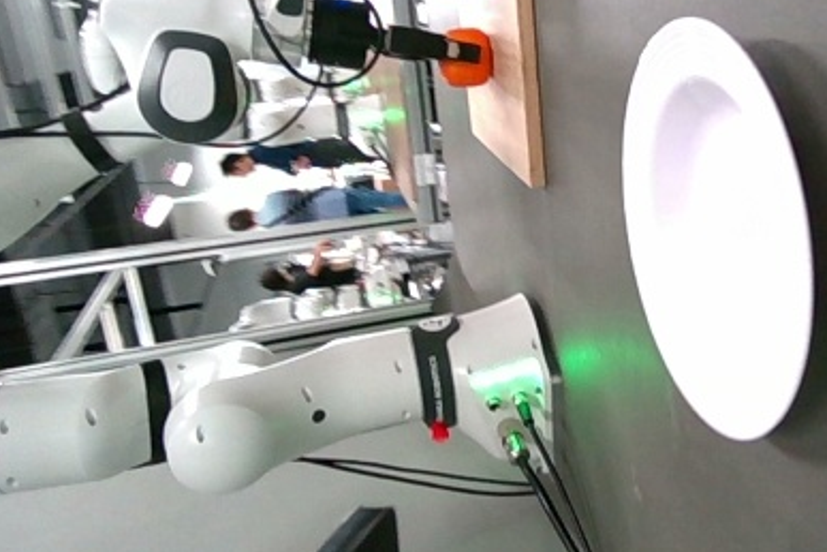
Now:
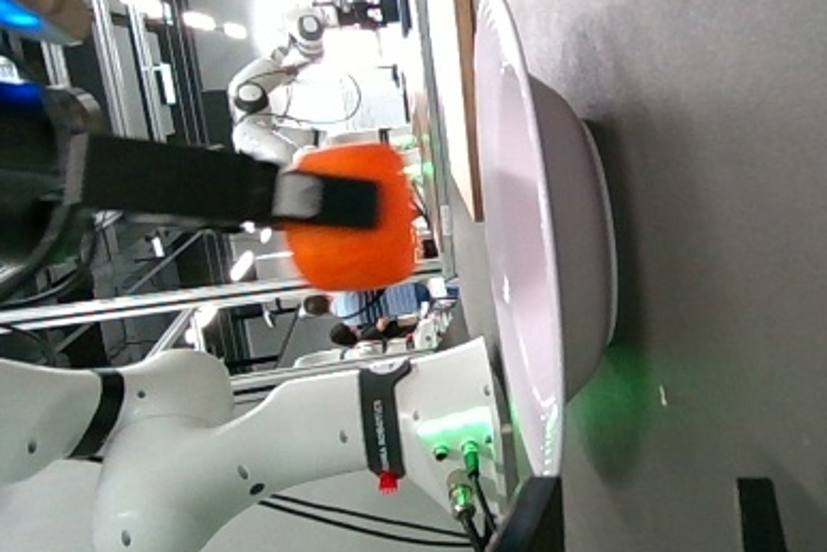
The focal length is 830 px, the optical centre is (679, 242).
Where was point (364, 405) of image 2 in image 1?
[419, 361]
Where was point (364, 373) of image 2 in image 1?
[414, 331]
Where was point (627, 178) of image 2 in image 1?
out of view
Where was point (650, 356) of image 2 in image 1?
out of view
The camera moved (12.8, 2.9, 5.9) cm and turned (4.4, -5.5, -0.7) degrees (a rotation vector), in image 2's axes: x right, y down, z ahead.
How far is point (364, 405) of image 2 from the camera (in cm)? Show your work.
In image 1: (419, 361)
Lens distortion: small
Without the rotation = (419, 361) rotated by (-4.4, 5.5, 0.7) degrees = (500, 420)
Parallax in x = 500 - 364 = 136 px
Pixels from centre = 500 - 679 = -179 px
Depth = (focal length * move right - pixels from centre * move ahead) / parallax = (830 * 12.8 - (-179) * 5.9) / 136 = (10624 - (-1056.1)) / 136 = 11680.1 / 136 = 85.9 cm
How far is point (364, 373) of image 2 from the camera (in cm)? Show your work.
In image 1: (414, 331)
Lens distortion: small
Without the rotation = (414, 331) rotated by (-4.4, 5.5, 0.7) degrees = (496, 390)
Parallax in x = 496 - 364 = 132 px
Pixels from centre = 496 - 679 = -183 px
Depth = (focal length * move right - pixels from centre * move ahead) / parallax = (830 * 12.8 - (-183) * 5.9) / 132 = (10624 - (-1079.7)) / 132 = 11703.7 / 132 = 88.7 cm
